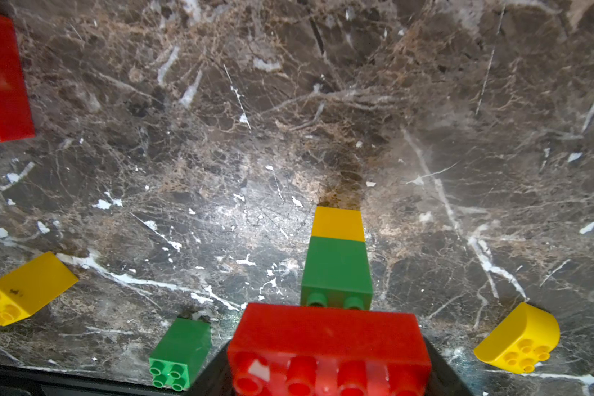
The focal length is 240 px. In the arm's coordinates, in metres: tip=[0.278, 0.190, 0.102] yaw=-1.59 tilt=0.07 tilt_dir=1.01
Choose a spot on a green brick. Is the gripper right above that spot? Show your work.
Green brick: pixel (336, 278)
Spot straight below the gripper: (328, 351)
Error right in the image: about 0.003 m
Error up in the image: about 0.015 m
Image right, in the arm's axes = (cos(yaw), sin(yaw)) = (cos(-1.59), sin(-1.59)) = (-0.019, -1.000)
Image up, in the arm's axes = (-sin(yaw), cos(yaw)) = (1.000, -0.019)
Move = error right * image right + error up * image up = 0.003 * (-0.019, -1.000) + 0.015 * (1.000, -0.019) = (0.015, -0.003) m
Goal = tip + move = (0.278, 0.190) + (0.015, -0.003) = (0.293, 0.187) m
Distance to move = sqrt(0.015^2 + (-0.003)^2) = 0.015 m
Lined up (within 0.02 m)? 0.015 < 0.02, so yes
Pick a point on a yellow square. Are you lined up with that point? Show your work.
Yellow square: pixel (336, 222)
Spot straight below the gripper: (328, 351)
Error right in the image: about 0.001 m
Error up in the image: about 0.017 m
Image right, in the arm's axes = (cos(yaw), sin(yaw)) = (cos(-1.59), sin(-1.59)) = (-0.019, -1.000)
Image up, in the arm's axes = (-sin(yaw), cos(yaw)) = (1.000, -0.019)
Move = error right * image right + error up * image up = 0.001 * (-0.019, -1.000) + 0.017 * (1.000, -0.019) = (0.017, -0.001) m
Goal = tip + move = (0.278, 0.190) + (0.017, -0.001) = (0.295, 0.189) m
Distance to move = sqrt(0.017^2 + (-0.001)^2) = 0.017 m
Lined up (within 0.02 m)? 0.017 < 0.02, so yes
